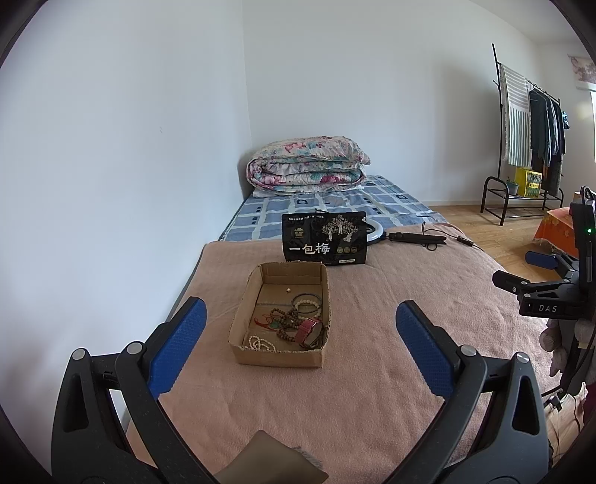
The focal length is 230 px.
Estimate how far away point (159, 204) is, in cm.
50.1
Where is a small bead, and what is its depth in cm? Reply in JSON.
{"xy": [288, 289], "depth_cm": 55.4}
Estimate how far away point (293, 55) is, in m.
1.387
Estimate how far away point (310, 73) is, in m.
1.461
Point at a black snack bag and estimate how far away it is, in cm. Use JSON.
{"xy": [325, 238], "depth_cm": 63.1}
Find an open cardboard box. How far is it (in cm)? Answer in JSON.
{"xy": [246, 324], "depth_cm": 44.1}
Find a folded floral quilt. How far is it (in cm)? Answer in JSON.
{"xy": [307, 163], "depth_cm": 130.9}
